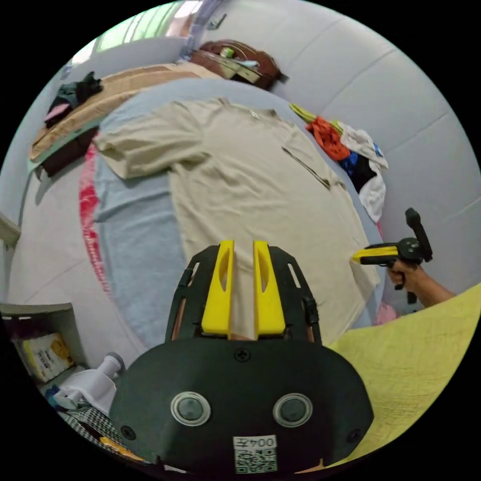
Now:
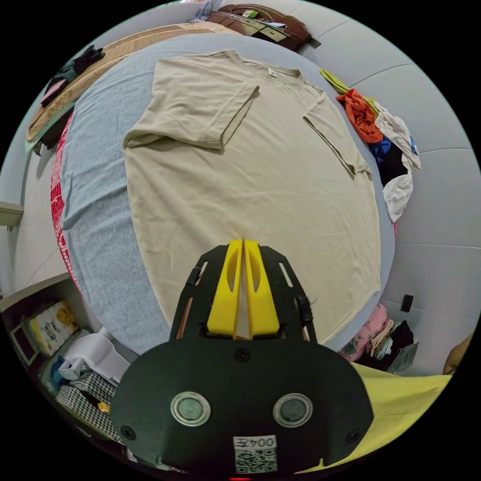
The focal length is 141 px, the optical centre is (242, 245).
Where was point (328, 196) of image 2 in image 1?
[312, 204]
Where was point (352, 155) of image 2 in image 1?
[325, 172]
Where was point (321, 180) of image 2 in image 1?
[305, 193]
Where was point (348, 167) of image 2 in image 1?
[323, 181]
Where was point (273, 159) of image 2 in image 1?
[268, 180]
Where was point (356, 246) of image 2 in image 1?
[346, 242]
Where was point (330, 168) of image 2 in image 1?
[310, 184]
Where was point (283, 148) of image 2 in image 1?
[273, 172]
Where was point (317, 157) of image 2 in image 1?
[298, 176]
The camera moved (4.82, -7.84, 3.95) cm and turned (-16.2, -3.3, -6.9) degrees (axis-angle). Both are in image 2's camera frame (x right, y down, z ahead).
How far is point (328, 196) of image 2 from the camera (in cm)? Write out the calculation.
In image 1: (312, 204)
Lens distortion: too large to triangulate
Depth by eye ≈ 26.5 cm
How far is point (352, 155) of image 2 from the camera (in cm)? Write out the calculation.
In image 1: (325, 172)
Lens distortion: too large to triangulate
Depth by eye ≈ 30.6 cm
